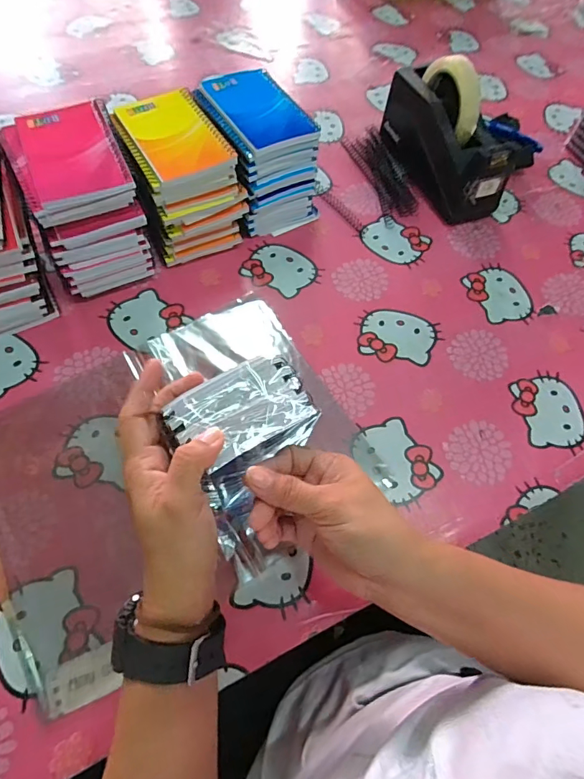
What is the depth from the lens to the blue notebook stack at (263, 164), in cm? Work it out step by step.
Edge pixels: (239, 71), (299, 227)
Actual size parallel to the image plane ≈ 20.2 cm
Size in pixels = √((299 − 239)² + (227 − 71)²) = 167 px
Focal length ≈ 430 px
Distance = focal length × actual size / size in pixels = 430 × 20.2 / 167 = 52.0 cm
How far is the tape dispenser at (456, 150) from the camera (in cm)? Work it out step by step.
Edge pixels: (397, 70), (496, 209)
Actual size parallel to the image plane ≈ 22.0 cm
Size in pixels = √((496 − 397)² + (209 − 70)²) = 171 px
Distance = focal length × actual size / size in pixels = 430 × 22.0 / 171 = 55.3 cm
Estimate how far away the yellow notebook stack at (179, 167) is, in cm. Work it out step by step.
Edge pixels: (156, 95), (215, 254)
Actual size parallel to the image plane ≈ 19.3 cm
Size in pixels = √((215 − 156)² + (254 − 95)²) = 170 px
Distance = focal length × actual size / size in pixels = 430 × 19.3 / 170 = 48.8 cm
